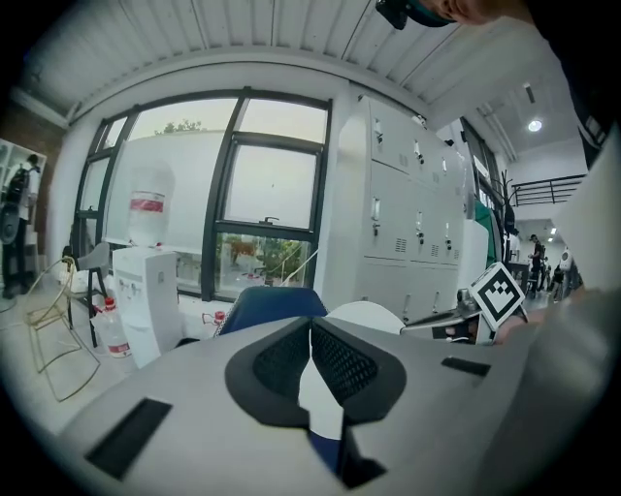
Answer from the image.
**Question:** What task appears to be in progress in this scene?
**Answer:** Operating a hand-held gripper indoors

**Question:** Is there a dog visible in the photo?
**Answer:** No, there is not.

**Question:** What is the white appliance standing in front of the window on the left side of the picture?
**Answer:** It is a water dispenser with a large bottle on top.

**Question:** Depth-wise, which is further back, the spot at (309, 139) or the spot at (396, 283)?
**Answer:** The spot at (309, 139) is further away.

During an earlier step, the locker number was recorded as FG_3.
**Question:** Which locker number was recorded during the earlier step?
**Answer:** FG_3

